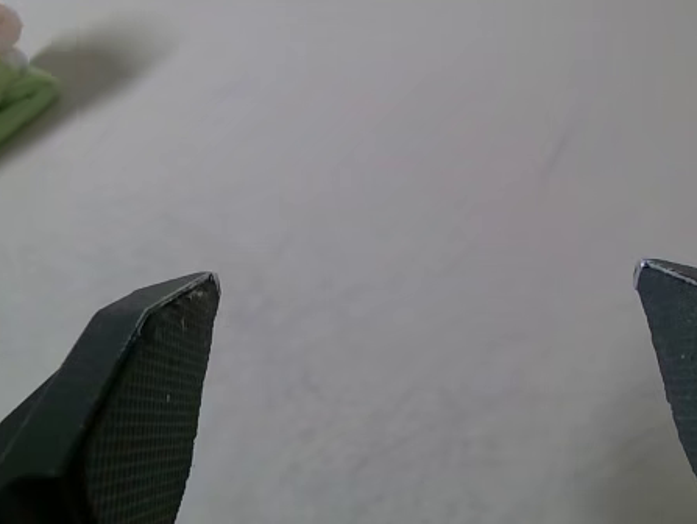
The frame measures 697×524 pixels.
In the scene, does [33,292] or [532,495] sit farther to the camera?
[33,292]

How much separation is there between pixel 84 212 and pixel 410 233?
17.8cm

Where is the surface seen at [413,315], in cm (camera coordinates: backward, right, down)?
(-18.7, 2.0, 1.6)

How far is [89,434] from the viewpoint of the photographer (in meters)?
0.061

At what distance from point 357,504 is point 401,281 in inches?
2.80

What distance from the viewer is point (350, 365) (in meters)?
0.183

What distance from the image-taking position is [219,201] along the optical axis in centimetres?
26.7

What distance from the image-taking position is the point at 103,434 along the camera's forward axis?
6.3cm

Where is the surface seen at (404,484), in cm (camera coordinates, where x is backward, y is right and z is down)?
(-15.4, 1.4, 5.5)

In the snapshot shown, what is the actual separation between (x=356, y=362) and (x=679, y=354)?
107 millimetres

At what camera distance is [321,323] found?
7.84 inches

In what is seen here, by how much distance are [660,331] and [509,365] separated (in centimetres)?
7.1

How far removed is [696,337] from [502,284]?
0.099 metres

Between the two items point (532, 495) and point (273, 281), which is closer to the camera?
point (532, 495)

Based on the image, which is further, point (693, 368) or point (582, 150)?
point (582, 150)

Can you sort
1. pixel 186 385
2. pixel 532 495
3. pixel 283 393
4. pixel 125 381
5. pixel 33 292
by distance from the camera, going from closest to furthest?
pixel 125 381 < pixel 186 385 < pixel 532 495 < pixel 283 393 < pixel 33 292

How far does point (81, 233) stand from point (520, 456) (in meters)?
0.230

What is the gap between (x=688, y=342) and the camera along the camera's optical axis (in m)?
0.085

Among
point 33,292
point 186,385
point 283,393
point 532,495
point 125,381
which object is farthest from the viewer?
point 33,292

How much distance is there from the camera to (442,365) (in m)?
0.172

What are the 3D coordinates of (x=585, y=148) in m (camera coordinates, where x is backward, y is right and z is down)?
(-0.206, 0.080, -0.038)

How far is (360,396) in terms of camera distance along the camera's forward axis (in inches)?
6.88

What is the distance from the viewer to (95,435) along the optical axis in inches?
2.42
